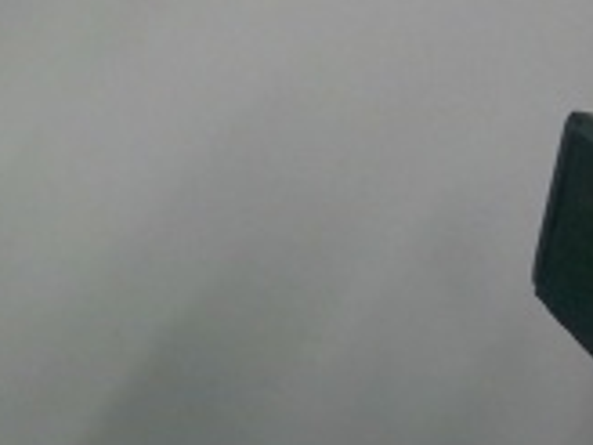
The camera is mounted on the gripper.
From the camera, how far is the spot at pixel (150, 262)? 14.2 cm
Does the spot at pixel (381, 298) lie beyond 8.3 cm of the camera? yes
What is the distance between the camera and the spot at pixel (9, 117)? 15.8 cm
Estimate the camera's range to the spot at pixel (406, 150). 15.4 cm
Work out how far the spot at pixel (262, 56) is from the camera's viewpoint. 16.7 cm
